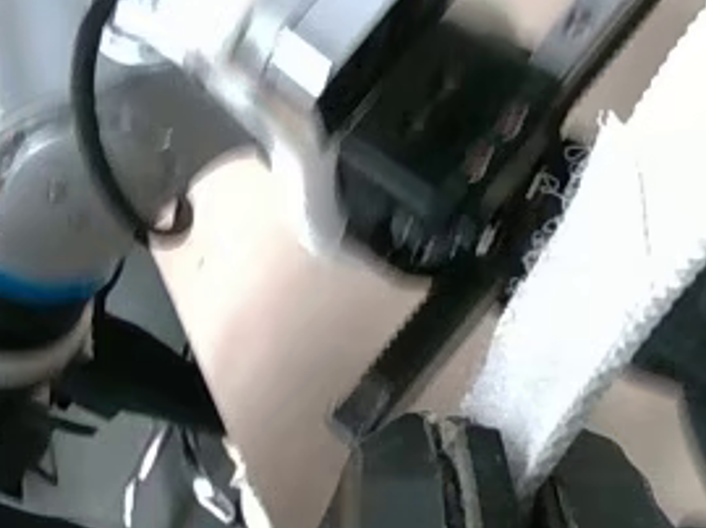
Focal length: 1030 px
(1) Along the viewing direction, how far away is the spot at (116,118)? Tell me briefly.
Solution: About 24.6 centimeters.
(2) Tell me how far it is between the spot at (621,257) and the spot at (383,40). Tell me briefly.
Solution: Somewhere around 9.6 centimeters.
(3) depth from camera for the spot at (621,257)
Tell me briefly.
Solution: Depth: 7.4 centimeters.
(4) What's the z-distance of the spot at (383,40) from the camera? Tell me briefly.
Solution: Somewhere near 16.2 centimeters.
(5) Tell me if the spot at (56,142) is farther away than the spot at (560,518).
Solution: Yes.
